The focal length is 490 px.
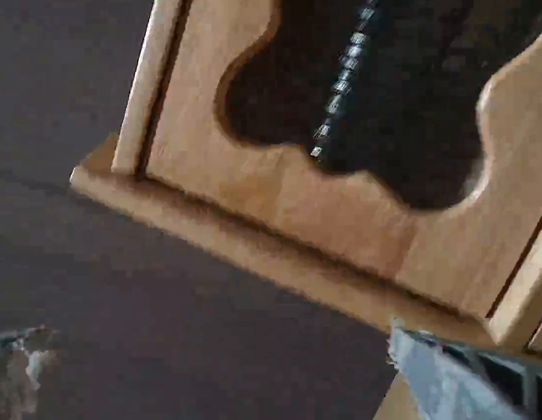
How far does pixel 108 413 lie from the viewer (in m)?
1.158

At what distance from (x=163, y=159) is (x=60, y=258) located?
0.918 m

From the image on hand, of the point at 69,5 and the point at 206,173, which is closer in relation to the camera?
the point at 206,173

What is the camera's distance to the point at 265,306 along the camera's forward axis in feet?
3.646

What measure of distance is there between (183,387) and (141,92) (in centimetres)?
103.7

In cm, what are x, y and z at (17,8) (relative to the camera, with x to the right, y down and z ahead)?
(-52.9, -42.7, 93.3)

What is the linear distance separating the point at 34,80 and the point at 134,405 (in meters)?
0.807

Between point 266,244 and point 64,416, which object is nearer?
point 266,244

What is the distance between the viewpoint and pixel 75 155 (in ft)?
3.315

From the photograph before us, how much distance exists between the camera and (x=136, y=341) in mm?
1119

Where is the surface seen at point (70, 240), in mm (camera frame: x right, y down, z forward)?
(-452, 70, 1054)

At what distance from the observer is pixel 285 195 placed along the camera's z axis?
0.828 ft

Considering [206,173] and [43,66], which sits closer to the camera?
[206,173]

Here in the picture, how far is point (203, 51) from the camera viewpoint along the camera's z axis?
0.798 ft

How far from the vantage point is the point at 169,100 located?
25.3cm

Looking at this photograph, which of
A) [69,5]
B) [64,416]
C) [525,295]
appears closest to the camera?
[525,295]

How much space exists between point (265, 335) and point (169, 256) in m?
0.294

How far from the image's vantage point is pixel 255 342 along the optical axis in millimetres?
1135

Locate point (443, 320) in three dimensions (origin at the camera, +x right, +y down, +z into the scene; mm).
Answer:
(85, 54, 238)

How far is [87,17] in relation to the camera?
0.945 m

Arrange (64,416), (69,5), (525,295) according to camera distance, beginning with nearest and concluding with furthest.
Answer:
(525,295), (69,5), (64,416)

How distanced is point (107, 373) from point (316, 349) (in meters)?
0.509

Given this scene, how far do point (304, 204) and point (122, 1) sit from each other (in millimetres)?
879
